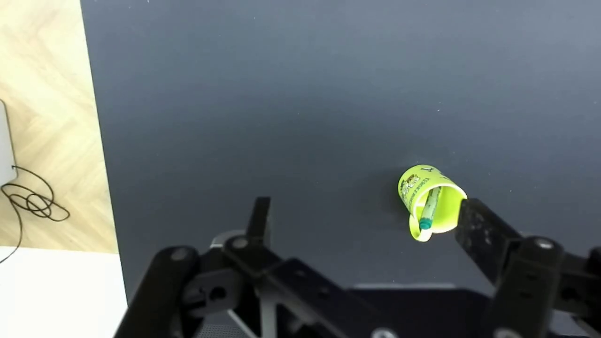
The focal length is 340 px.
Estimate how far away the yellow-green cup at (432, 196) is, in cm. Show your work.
Physical span: about 12.0 cm
Endpoints: (423, 165), (444, 232)
Span in the image = sqrt((444 - 423)^2 + (232 - 165)^2) = 70 px
Depth = focal length * physical span / span in the image = 340 * 12.0 / 70 = 58.3 cm
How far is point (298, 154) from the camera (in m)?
0.611
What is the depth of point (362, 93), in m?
0.578
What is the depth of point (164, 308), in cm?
8.6
